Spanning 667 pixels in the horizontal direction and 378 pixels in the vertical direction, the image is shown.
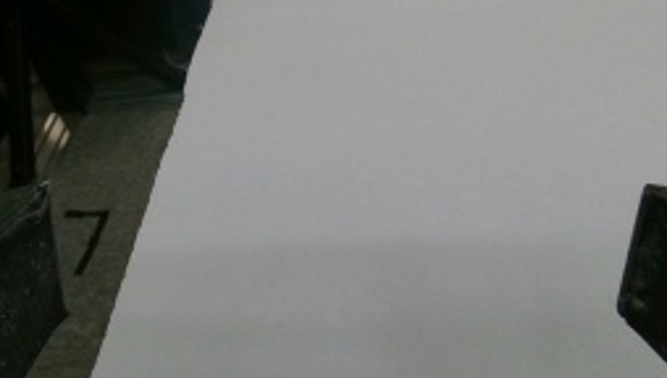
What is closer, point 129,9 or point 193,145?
point 193,145

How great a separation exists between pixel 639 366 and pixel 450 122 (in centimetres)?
9.9

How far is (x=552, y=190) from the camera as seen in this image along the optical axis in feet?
0.594

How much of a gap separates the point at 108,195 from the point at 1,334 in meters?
1.296

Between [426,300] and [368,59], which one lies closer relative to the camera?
[426,300]

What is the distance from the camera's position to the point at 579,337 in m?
0.146

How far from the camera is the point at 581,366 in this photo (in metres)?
0.140

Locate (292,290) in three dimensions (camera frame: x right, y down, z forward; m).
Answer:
(-0.012, 0.029, 0.161)

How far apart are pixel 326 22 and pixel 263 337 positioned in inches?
6.46

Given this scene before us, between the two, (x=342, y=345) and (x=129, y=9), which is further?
(x=129, y=9)

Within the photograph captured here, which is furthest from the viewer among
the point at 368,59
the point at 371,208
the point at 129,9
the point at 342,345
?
the point at 129,9

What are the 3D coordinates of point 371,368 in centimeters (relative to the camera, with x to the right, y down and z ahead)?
(0.9, 4.5, 14.3)

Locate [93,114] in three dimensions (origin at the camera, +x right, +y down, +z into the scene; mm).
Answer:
(-646, -201, 1480)

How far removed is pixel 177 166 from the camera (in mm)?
202

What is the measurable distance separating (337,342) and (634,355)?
0.071 meters

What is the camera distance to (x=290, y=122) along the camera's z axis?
0.215m

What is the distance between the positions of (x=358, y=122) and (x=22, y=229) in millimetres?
151

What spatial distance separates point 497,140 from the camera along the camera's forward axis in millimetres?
199

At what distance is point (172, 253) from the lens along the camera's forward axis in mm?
173

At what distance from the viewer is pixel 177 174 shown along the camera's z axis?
199 mm

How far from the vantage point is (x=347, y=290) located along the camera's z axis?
160mm

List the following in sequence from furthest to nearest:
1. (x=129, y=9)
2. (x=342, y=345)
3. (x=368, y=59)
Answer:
(x=129, y=9), (x=368, y=59), (x=342, y=345)
